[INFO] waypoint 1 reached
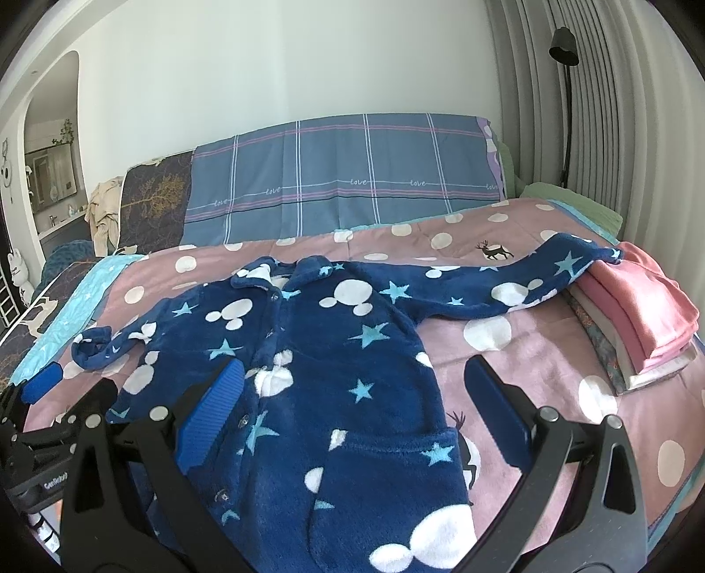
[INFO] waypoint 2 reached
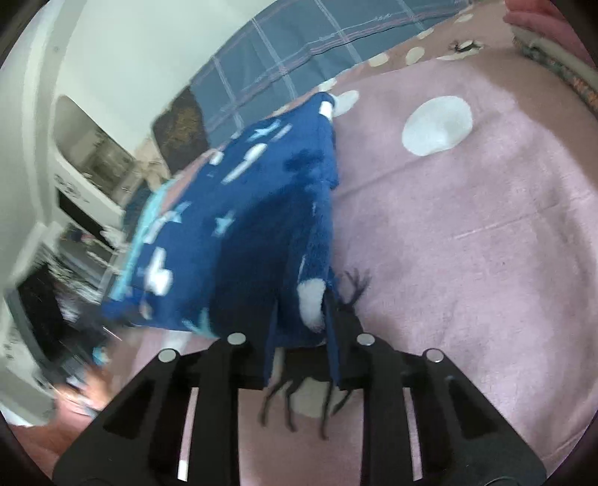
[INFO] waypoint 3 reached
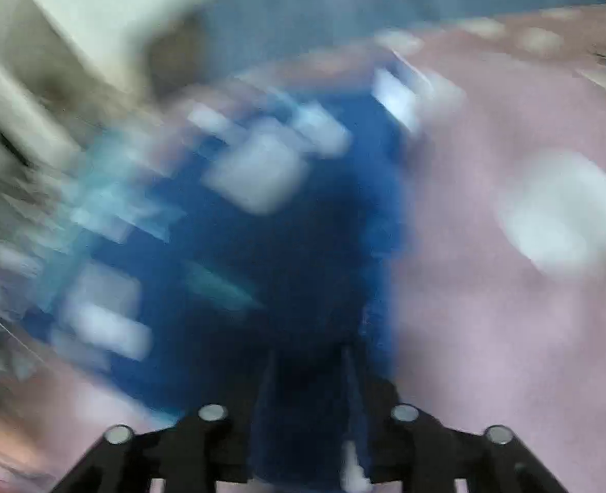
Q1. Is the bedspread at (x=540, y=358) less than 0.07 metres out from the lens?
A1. no

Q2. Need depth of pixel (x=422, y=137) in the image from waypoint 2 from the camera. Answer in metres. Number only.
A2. 0.149

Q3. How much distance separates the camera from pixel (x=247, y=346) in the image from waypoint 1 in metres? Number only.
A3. 0.347

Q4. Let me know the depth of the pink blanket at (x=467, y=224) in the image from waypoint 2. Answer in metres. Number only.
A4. 0.098

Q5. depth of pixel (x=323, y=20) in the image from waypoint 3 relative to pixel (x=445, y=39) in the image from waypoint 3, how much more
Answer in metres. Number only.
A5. 0.238

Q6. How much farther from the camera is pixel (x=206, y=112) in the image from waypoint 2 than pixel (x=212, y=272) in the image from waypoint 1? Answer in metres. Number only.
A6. 0.318

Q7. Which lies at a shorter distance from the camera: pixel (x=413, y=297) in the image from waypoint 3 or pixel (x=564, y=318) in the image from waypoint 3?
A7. pixel (x=564, y=318) in the image from waypoint 3

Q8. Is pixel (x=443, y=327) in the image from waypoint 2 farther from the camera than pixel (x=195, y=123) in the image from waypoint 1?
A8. no

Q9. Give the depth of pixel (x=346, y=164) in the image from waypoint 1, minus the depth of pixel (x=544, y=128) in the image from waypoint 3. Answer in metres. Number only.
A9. 0.896

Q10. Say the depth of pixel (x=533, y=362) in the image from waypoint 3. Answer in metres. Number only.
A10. 0.101

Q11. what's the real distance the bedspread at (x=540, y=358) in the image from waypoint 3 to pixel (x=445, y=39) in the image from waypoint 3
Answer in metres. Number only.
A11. 0.725

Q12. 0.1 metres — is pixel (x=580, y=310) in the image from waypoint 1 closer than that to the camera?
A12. no

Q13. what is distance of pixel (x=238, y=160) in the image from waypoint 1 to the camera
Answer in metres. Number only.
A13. 1.072

